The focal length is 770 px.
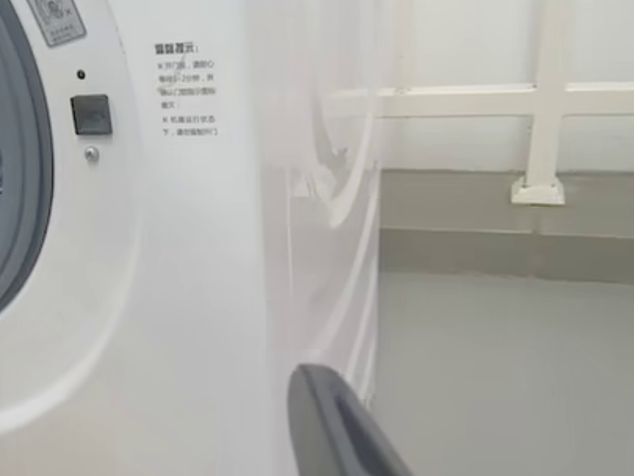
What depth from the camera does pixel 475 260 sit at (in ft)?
4.140

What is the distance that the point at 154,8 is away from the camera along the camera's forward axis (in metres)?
0.371

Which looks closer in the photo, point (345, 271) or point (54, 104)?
point (54, 104)

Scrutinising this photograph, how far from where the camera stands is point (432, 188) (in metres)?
1.389

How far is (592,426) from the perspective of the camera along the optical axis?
0.933 meters

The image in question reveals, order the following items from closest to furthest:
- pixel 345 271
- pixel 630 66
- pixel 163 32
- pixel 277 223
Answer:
pixel 163 32 < pixel 277 223 < pixel 345 271 < pixel 630 66

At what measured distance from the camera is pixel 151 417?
47.3 cm

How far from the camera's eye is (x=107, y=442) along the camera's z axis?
0.491 m

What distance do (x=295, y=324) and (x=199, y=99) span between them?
0.570 feet

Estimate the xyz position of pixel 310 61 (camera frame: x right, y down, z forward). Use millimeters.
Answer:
(-7, -106, 494)

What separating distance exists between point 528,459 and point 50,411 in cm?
56.6

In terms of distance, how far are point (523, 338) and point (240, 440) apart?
0.705 meters

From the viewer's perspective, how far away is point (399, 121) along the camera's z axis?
4.676 ft

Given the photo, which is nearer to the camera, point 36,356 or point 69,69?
point 69,69

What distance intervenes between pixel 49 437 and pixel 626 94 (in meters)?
1.058

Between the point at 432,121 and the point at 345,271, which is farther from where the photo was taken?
the point at 432,121

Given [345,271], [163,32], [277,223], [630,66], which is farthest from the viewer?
[630,66]

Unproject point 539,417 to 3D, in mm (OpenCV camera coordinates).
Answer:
(244, 205, 948)

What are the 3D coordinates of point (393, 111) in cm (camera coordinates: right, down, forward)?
(11.4, -20.5, 137.2)

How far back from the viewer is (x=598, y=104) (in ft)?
4.278

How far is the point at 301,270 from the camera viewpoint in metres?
0.508

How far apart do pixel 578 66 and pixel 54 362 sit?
1.061m

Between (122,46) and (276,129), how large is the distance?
0.091 metres
